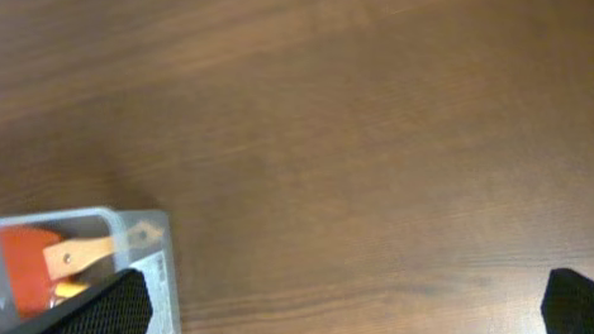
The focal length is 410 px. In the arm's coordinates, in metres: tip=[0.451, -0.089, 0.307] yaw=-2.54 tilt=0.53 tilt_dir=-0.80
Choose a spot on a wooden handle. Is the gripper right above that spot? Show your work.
Wooden handle: pixel (70, 254)
Spot straight below the gripper: (373, 205)
Gap right in the picture ~ -0.312 m
Gap up in the picture ~ -0.054 m
Picture right, in the arm's axes = (cos(yaw), sin(yaw)) = (cos(-2.54), sin(-2.54)) = (-0.824, -0.566)
Picture up, in the arm's axes = (-sin(yaw), cos(yaw)) = (0.566, -0.824)
Move = gap right * picture right + gap up * picture up = -0.312 * (-0.824, -0.566) + (-0.054) * (0.566, -0.824) = (0.227, 0.221) m
Goal = tip + move = (0.451, -0.089) + (0.227, 0.221) = (0.678, 0.132) m
Length of the move = sqrt(0.227**2 + 0.221**2) = 0.317 m
Lined up (within 0.02 m)? 0.317 >= 0.02, so no
